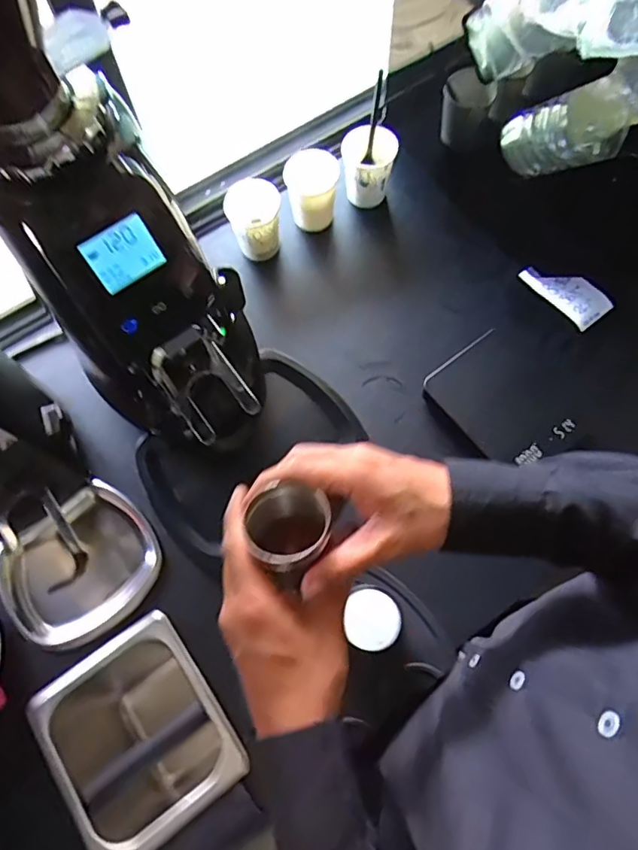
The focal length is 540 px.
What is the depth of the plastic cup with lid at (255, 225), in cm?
69.1
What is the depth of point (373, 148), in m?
0.662
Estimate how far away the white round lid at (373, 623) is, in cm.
52.5
